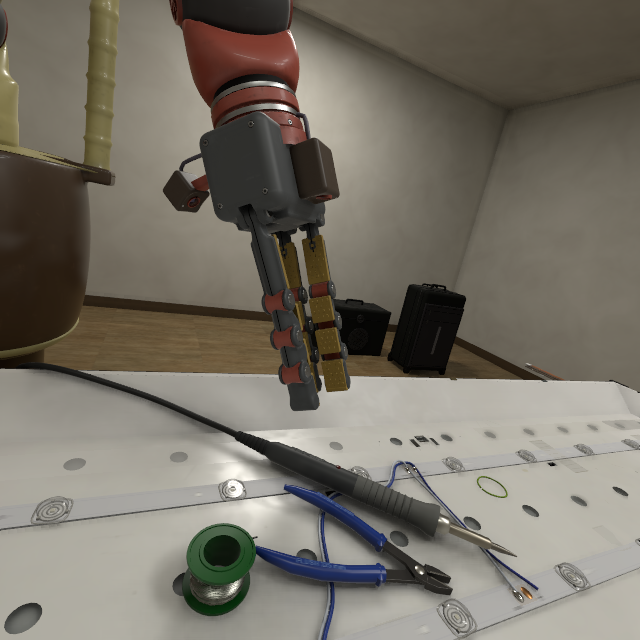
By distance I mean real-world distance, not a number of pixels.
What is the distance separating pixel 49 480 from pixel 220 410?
13.6cm

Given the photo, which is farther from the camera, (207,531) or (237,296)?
(237,296)

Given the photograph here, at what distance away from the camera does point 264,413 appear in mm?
359

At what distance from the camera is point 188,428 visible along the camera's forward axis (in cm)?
32.1

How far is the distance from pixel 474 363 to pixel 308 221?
3749mm

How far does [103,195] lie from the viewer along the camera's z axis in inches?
108.09

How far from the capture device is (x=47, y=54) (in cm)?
239.0

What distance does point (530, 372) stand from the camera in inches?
134.17

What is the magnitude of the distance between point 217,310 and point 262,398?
3.106 metres

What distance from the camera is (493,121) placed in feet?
12.627

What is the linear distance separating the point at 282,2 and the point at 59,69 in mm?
3166

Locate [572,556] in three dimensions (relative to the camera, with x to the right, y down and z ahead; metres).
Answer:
(0.191, 0.179, 0.271)

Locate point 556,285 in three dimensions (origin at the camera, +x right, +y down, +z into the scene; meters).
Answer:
(2.144, -0.313, 3.257)

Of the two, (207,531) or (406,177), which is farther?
(406,177)

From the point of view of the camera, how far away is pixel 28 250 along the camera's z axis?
22.56 inches

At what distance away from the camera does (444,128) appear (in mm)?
3656

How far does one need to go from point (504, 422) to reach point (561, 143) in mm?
3899

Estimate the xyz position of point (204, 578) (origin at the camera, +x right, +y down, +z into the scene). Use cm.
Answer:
(-5.7, 12.7, 17.6)

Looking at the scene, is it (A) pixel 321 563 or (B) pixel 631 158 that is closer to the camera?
(A) pixel 321 563

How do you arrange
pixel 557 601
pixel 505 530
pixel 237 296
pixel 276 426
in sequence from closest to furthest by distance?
pixel 557 601, pixel 505 530, pixel 276 426, pixel 237 296

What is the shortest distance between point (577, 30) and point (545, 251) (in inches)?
65.52

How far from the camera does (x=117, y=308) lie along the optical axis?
9.890 ft

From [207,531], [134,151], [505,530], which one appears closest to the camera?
[207,531]
